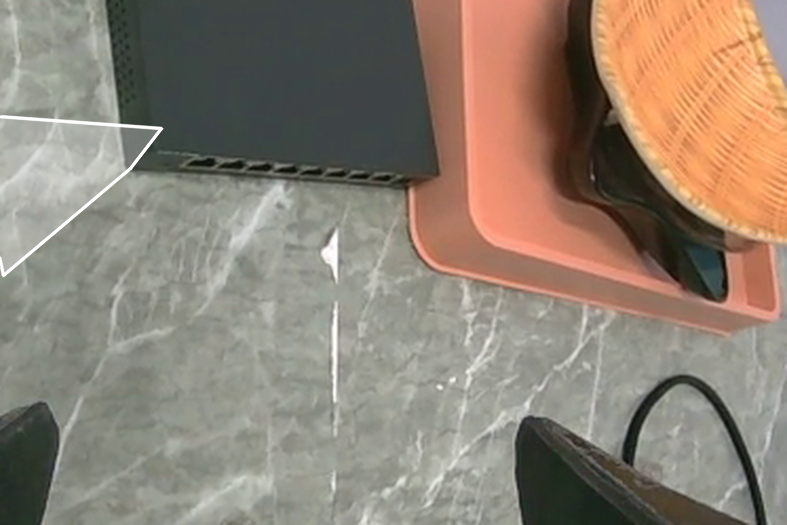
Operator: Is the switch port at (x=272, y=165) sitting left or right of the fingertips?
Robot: left
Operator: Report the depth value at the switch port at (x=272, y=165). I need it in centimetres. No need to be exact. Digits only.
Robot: 35
